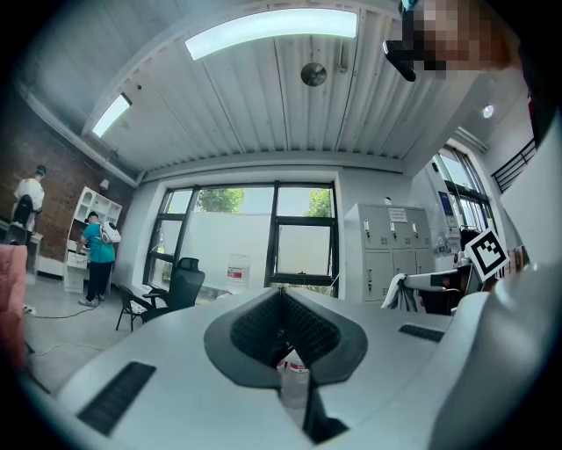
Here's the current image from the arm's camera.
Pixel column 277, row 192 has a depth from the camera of 2364 millimetres.
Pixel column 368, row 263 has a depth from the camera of 1128 millimetres.
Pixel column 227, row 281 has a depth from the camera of 1379 millimetres.
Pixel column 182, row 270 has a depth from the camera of 1623 millimetres.
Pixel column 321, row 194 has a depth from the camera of 2351 millimetres.
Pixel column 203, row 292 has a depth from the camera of 2104 millimetres.
